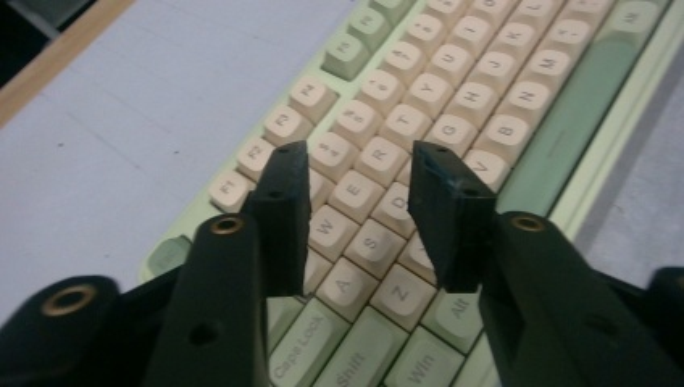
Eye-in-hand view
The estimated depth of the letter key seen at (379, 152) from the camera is 146 millimeters.
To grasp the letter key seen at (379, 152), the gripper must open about 17 millimeters.
